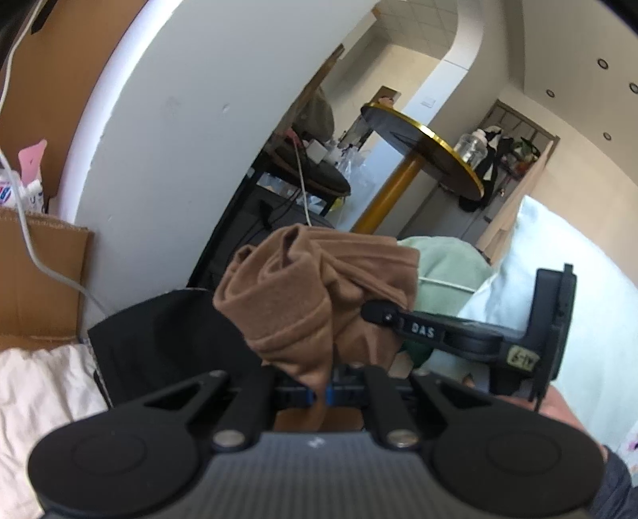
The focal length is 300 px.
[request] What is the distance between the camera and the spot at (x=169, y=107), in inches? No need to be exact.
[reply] 10 in
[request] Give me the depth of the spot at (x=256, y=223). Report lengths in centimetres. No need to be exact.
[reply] 70 cm
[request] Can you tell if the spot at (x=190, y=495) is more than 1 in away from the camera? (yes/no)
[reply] yes
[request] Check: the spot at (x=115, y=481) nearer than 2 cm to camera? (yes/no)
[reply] no
